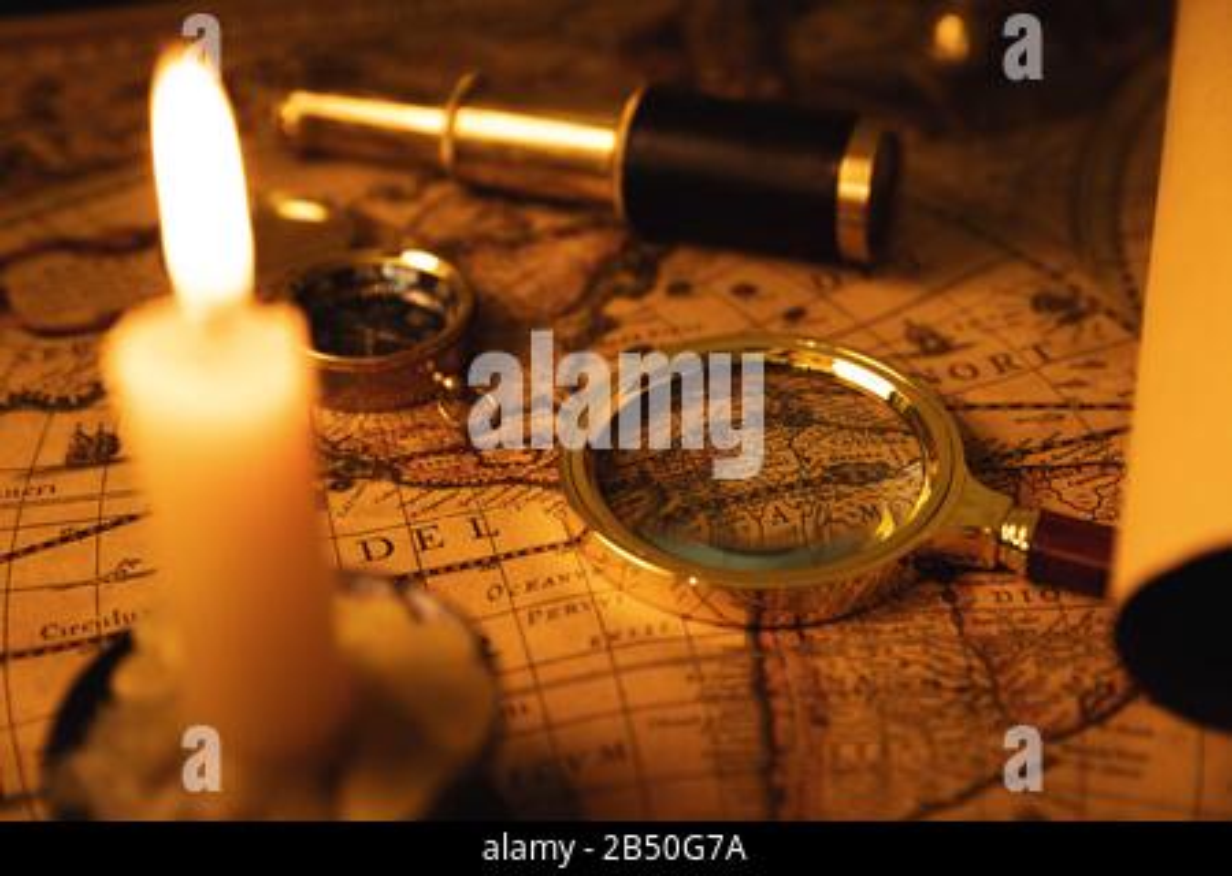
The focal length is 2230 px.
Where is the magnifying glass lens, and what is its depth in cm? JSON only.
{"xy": [792, 485], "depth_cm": 39.3}
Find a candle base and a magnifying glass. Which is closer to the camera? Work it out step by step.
Candle base: pixel (354, 778), depth ≈ 31.1 cm
Magnifying glass: pixel (809, 499), depth ≈ 38.9 cm
Comparison: 31.1 < 38.9
Closer to the camera: candle base
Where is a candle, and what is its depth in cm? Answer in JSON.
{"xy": [225, 447], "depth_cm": 28.8}
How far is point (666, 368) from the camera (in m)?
0.413
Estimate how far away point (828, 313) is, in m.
0.448
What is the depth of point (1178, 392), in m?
0.356
